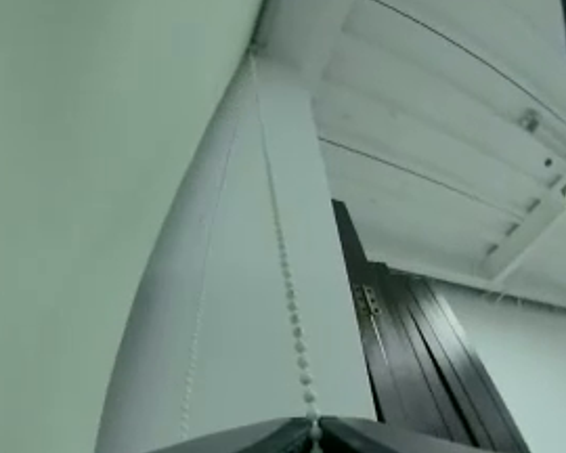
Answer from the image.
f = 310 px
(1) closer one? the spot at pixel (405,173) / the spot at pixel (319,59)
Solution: The spot at pixel (319,59) is closer to the camera.
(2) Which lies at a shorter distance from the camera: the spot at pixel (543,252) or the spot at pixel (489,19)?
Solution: It's the spot at pixel (489,19).
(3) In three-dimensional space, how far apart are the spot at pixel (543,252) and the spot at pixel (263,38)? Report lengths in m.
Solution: Around 2.582 m.
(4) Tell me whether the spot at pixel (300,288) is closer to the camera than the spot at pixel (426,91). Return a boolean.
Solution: true
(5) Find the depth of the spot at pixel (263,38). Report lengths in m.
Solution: That's 1.093 m.
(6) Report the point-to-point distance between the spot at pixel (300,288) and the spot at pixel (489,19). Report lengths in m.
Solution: Roughly 1.600 m in a straight line.
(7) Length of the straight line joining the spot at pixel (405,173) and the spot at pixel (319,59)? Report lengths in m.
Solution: roughly 0.838 m
